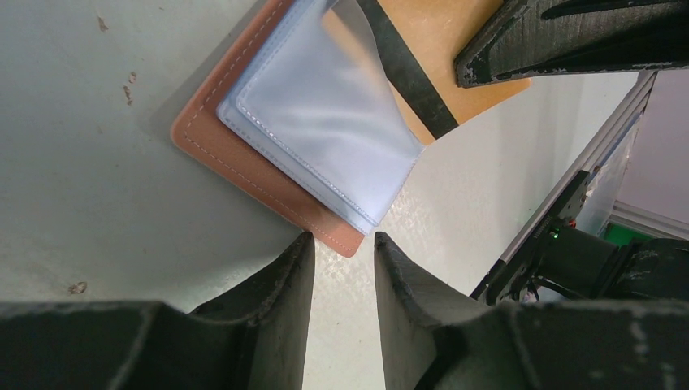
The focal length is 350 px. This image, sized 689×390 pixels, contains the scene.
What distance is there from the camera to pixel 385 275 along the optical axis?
3.94 inches

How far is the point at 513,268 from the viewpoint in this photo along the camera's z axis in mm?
343

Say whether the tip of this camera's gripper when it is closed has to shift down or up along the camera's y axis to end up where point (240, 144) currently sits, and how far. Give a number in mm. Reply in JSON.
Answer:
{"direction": "up", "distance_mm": 34}

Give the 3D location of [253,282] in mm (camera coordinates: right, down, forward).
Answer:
(-24, 22, 90)

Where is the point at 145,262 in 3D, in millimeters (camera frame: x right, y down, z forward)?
(-63, 21, 108)

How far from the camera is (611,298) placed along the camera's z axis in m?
0.315

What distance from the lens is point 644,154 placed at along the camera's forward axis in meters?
0.560

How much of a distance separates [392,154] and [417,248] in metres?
0.088

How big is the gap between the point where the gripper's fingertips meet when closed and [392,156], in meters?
0.041

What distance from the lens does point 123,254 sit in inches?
4.06

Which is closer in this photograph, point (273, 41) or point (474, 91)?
point (273, 41)

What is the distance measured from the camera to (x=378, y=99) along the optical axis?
0.136 meters

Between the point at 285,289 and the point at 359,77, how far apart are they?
81mm

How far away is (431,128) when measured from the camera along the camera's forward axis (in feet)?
0.521

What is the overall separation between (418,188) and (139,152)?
140 millimetres

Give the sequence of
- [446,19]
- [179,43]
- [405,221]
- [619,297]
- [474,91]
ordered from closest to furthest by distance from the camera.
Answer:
[179,43] < [446,19] < [474,91] < [405,221] < [619,297]

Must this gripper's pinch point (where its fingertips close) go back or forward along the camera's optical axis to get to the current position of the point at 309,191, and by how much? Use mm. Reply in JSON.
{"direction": "back", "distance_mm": 20}

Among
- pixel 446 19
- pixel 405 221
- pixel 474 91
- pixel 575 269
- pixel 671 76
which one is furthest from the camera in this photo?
pixel 671 76

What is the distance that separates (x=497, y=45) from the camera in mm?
125

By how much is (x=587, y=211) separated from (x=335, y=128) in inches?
20.16

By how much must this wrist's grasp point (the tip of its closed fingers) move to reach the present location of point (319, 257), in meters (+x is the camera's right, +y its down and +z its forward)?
(-0.011, 0.011, 0.013)

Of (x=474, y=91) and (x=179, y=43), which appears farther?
(x=474, y=91)

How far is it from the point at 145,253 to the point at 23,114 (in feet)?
0.157

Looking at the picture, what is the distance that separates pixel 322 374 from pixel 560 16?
20.4 centimetres

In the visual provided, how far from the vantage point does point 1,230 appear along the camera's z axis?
0.083 metres

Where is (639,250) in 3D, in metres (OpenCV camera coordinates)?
(0.276, 0.051, 0.326)

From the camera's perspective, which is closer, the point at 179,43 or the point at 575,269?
the point at 179,43
